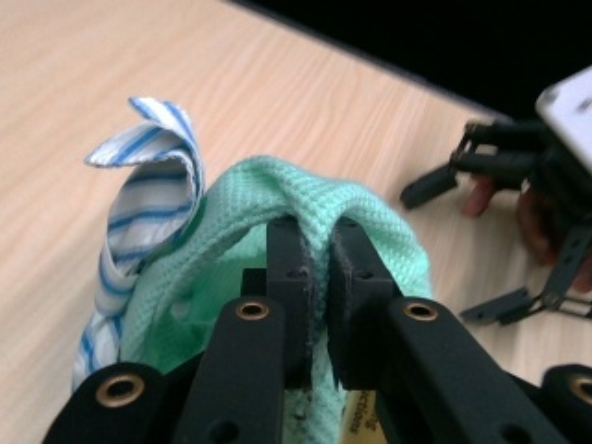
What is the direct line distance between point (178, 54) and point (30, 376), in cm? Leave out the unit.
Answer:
27.3
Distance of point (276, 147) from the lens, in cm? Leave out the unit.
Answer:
30.7
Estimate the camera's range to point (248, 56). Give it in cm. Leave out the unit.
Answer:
36.4
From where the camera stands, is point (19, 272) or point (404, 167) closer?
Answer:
point (19, 272)
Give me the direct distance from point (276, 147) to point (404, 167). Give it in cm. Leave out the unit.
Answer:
10.3
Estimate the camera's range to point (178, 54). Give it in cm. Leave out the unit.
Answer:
34.4
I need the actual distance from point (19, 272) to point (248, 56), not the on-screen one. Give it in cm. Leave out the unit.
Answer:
25.9
